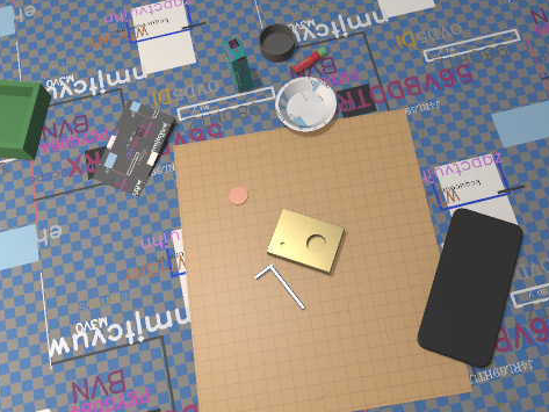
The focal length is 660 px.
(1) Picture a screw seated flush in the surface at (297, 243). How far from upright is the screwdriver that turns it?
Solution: approximately 0°
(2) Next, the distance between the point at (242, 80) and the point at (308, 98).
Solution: approximately 7.6 centimeters
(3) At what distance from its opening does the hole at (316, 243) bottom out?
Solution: approximately 0.8 centimeters
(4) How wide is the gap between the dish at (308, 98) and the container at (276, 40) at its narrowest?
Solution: approximately 3.3 centimeters
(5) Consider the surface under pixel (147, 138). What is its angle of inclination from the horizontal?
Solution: approximately 11°
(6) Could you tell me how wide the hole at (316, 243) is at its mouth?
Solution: approximately 2.0 centimeters
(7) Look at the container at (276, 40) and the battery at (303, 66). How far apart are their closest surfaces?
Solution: approximately 1.4 centimeters
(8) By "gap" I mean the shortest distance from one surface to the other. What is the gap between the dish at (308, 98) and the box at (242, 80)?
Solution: approximately 3.3 centimeters
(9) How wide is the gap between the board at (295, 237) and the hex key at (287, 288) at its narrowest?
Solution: approximately 0.8 centimeters
